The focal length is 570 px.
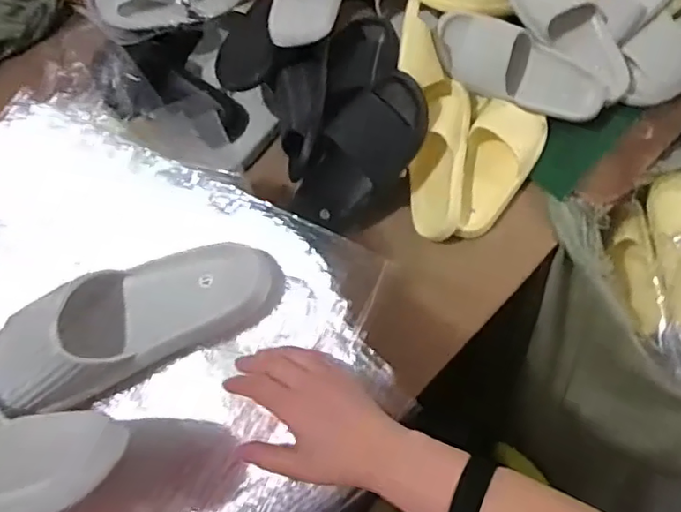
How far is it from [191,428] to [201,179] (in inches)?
9.49

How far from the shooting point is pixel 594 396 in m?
0.95

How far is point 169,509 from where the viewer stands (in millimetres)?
532

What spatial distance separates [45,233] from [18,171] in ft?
0.22

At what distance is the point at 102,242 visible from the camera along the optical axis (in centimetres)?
63.1

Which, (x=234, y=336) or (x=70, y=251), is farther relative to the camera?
(x=70, y=251)

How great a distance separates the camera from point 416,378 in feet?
2.54

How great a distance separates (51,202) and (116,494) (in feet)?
0.94

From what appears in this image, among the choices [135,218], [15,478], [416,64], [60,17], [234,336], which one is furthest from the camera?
[60,17]

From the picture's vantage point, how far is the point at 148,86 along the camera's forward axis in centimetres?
91.6

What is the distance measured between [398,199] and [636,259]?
0.42 meters

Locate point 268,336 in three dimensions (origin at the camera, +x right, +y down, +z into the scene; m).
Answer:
(-0.060, 0.073, 0.558)

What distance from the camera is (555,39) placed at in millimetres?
802

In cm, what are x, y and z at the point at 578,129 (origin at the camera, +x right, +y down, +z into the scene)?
(37.7, -20.0, 82.9)

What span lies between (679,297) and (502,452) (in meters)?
0.37

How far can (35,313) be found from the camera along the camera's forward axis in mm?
546

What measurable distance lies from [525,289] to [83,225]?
1.869 ft

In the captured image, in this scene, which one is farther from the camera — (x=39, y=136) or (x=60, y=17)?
(x=60, y=17)

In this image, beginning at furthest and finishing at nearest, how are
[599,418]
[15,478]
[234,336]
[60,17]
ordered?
[60,17] → [599,418] → [234,336] → [15,478]

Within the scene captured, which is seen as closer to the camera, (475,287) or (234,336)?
(234,336)

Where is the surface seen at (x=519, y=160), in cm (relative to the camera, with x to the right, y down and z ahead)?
(26.4, -14.1, 79.0)

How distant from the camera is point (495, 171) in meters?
0.80

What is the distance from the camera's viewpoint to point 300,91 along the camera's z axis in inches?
32.47
